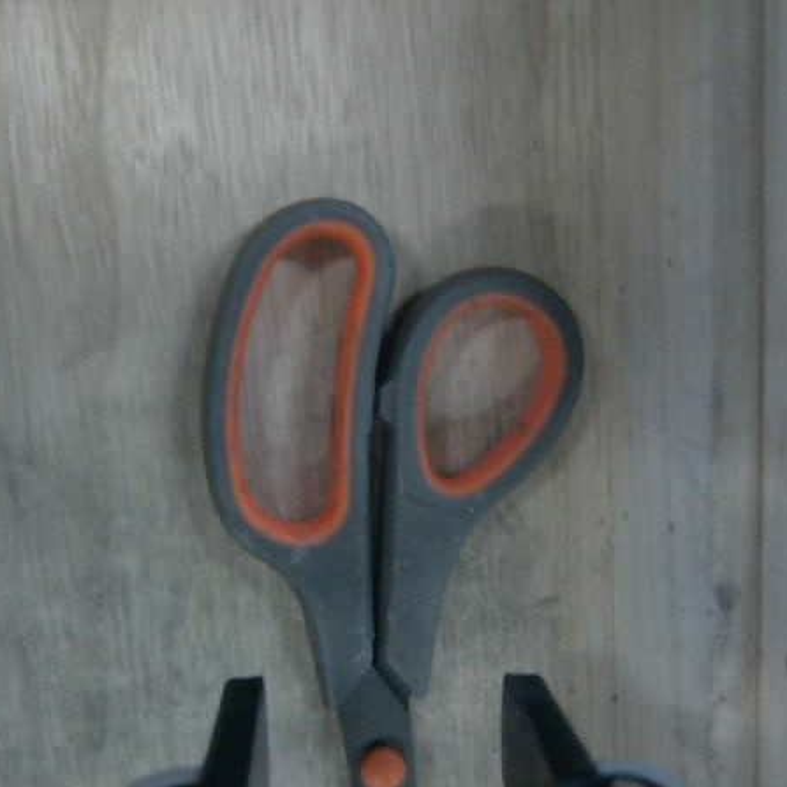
What tool-frame translation puts the tip on the scissors near (353,590) in centimetres? Roughly is fine. Format: JSON Use signs: + is right and down and forward.
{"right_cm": -1, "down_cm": -2, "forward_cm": 1}

